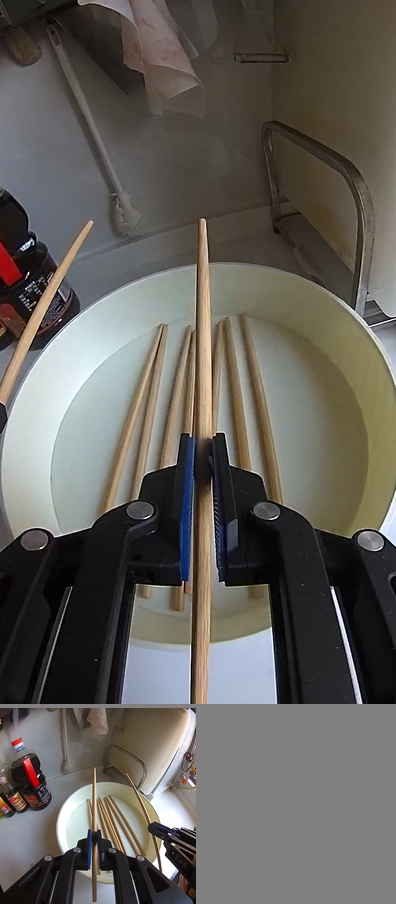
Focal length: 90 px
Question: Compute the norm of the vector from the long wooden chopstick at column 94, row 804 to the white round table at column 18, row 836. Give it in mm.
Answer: 310 mm

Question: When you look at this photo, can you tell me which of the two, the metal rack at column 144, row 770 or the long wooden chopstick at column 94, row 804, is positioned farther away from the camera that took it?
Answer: the metal rack

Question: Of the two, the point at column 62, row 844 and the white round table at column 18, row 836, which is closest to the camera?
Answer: the point at column 62, row 844

